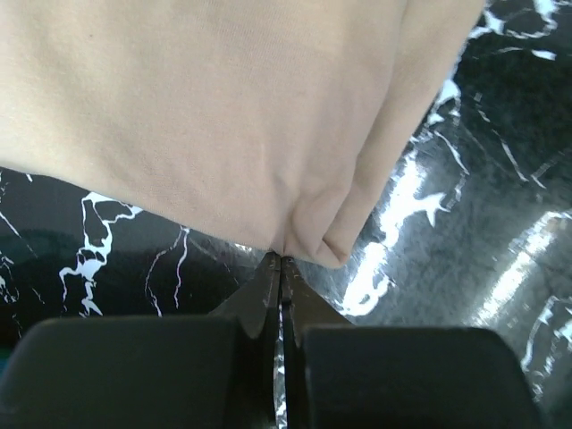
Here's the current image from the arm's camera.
**What's the distance between the spot at pixel (409, 37) and the spot at pixel (17, 87) in cm?**
Somewhere around 12.8 centimetres.

**What's the distance between the spot at pixel (548, 284) and the spot at pixel (200, 121) in cm?**
Somewhere around 15.7 centimetres.

**What's the distance between the spot at pixel (145, 47) and the spot at pixel (446, 125) in cm?**
Somewhere around 10.7 centimetres.

